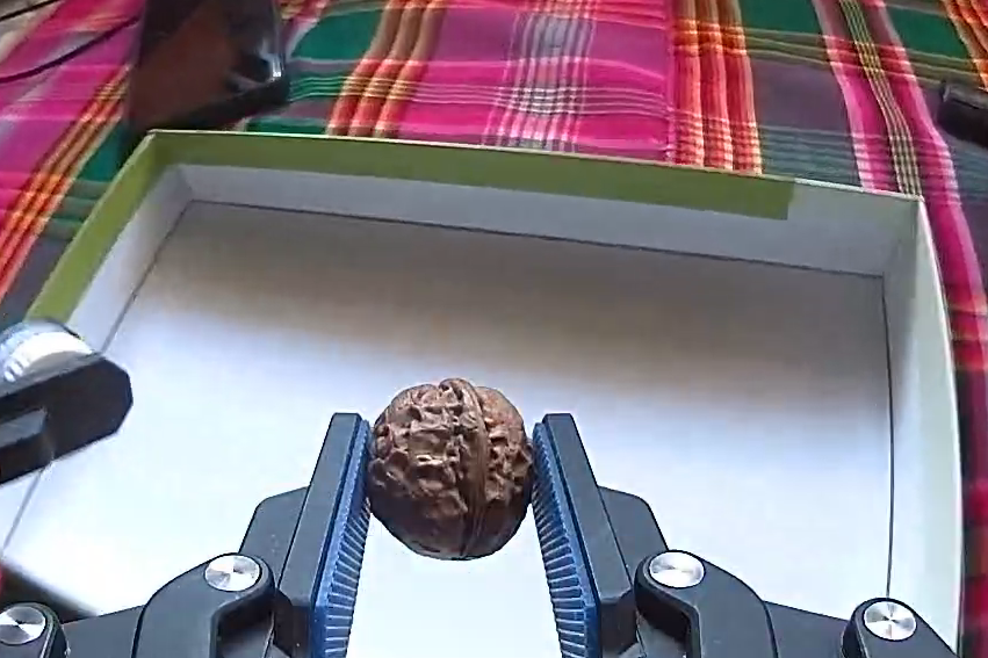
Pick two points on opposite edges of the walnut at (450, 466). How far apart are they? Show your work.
Real size ≈ 3.0 cm
Endpoints: (445, 557), (455, 378)
Apparent size = √((455 - 445)² + (557 - 378)²) = 179 px
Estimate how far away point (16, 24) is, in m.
0.41
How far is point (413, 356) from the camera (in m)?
0.20
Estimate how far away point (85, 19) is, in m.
0.39
